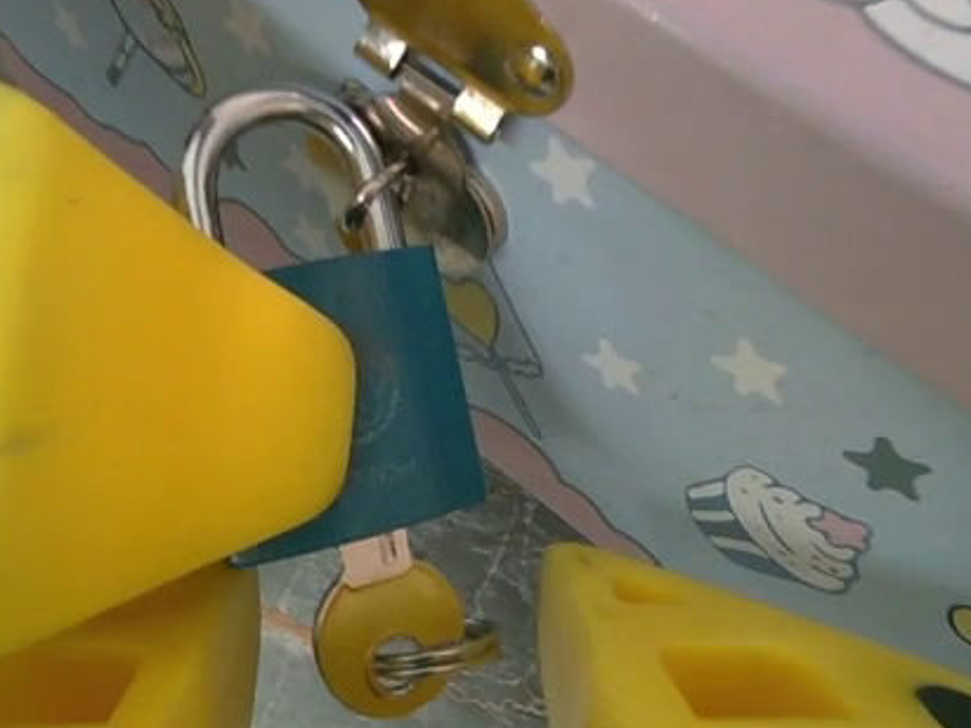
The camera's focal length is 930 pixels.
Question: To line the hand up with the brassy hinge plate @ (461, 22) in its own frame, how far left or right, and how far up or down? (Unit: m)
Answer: Right: 0.005 meters; up: 0.055 meters

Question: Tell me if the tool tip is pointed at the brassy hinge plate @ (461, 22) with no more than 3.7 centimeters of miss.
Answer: No

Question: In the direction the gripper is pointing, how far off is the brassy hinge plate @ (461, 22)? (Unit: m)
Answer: Approx. 0.010 meters

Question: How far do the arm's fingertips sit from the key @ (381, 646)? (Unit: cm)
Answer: Approx. 0.9 centimeters

